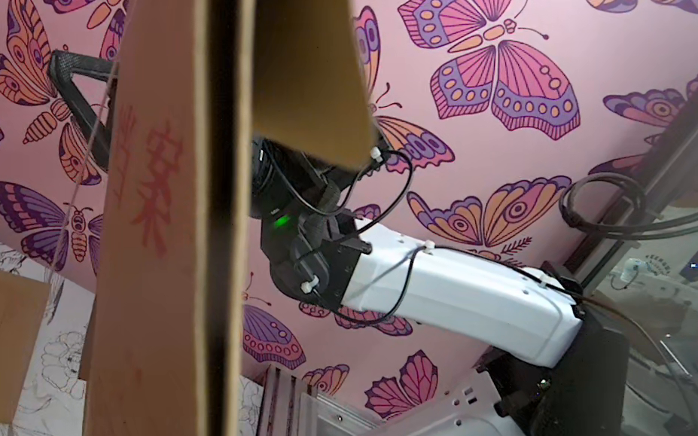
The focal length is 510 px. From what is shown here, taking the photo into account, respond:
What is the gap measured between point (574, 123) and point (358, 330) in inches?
15.78

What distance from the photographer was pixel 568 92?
71.4 centimetres

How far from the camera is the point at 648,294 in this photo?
757mm

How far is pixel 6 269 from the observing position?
693mm

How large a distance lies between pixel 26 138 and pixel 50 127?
46 mm

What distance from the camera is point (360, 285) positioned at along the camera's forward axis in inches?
16.45

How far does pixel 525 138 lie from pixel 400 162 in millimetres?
154

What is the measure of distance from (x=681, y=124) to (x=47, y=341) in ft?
2.77

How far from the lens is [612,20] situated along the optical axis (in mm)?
684

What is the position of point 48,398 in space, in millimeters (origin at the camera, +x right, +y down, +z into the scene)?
(-381, 219, 588)

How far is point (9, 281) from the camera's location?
0.68m

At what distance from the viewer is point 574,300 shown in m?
0.49

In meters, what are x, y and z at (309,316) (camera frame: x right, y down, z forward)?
(-0.071, 0.147, 0.836)

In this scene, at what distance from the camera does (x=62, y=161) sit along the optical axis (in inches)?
28.48

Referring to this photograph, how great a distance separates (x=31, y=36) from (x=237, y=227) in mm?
780

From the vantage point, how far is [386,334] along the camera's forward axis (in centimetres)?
85.0

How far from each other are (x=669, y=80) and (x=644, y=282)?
0.759ft

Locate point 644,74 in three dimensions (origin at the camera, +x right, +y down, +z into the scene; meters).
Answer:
(0.335, -0.164, 0.710)
